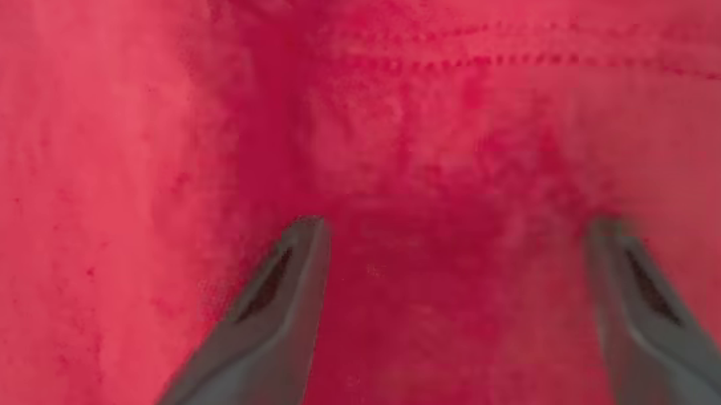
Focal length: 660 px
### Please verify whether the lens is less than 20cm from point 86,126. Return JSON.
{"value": true}

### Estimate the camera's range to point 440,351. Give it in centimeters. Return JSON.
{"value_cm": 11.8}

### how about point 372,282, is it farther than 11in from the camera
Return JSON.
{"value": false}

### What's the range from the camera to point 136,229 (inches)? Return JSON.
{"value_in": 4.8}

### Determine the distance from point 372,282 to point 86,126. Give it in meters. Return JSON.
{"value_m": 0.063}

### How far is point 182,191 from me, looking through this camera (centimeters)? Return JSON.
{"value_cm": 11.3}

